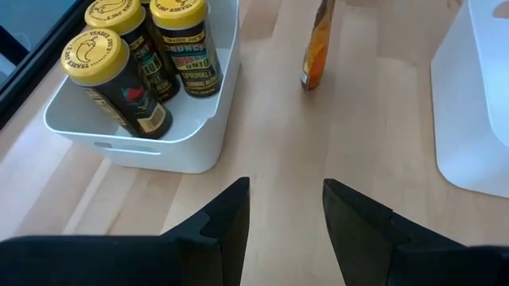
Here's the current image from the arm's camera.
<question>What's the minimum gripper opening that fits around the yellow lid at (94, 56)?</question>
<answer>0.046 m</answer>
